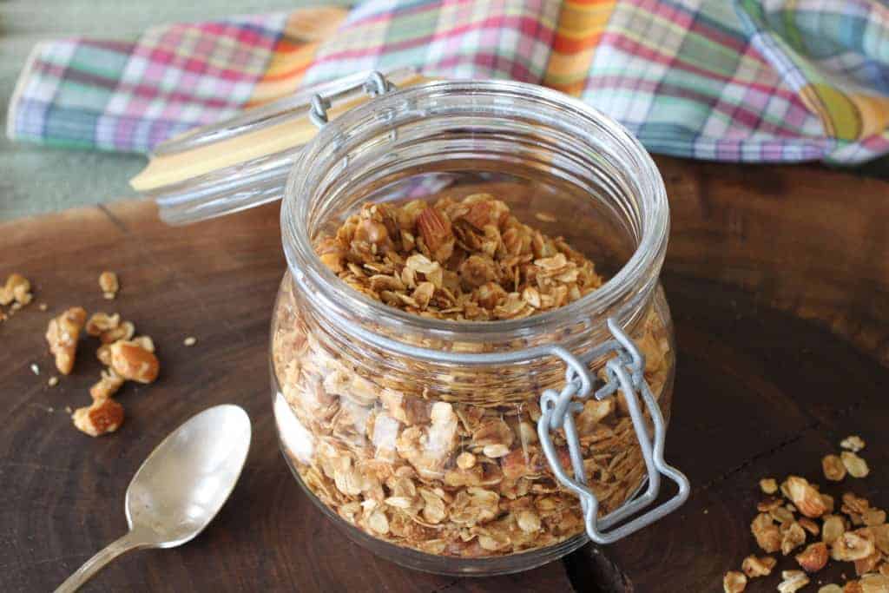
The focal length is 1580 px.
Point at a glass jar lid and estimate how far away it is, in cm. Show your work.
Location: (248, 150)
Opposite edges: (152, 198), (411, 68)
Apparent span = sqrt((411 - 152)**2 + (198 - 68)**2) = 290 px
True span ~ 8.7 cm
Depth = focal length * true span / apparent span = 1580 * 8.7 / 290 = 47.4 cm
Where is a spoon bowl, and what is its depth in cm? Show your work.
Location: (188, 477)
Opposite edges: (146, 530), (242, 409)
Apparent span = sqrt((242 - 146)**2 + (530 - 409)**2) = 154 px
True span ~ 4.6 cm
Depth = focal length * true span / apparent span = 1580 * 4.6 / 154 = 47.2 cm
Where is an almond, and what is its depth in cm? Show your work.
Location: (436, 233)
Opposite edges: (426, 207), (446, 260)
Apparent span = sqrt((446 - 426)**2 + (260 - 207)**2) = 57 px
True span ~ 1.7 cm
Depth = focal length * true span / apparent span = 1580 * 1.7 / 57 = 47.1 cm
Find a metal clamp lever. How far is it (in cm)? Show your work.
Location: (651, 448)
Opposite edges: (608, 320), (629, 533)
Apparent span = sqrt((629 - 608)**2 + (533 - 320)**2) = 214 px
True span ~ 5.3 cm
Depth = focal length * true span / apparent span = 1580 * 5.3 / 214 = 39.1 cm
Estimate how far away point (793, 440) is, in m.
0.486
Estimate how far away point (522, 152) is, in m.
0.478
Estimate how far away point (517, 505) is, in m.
0.424
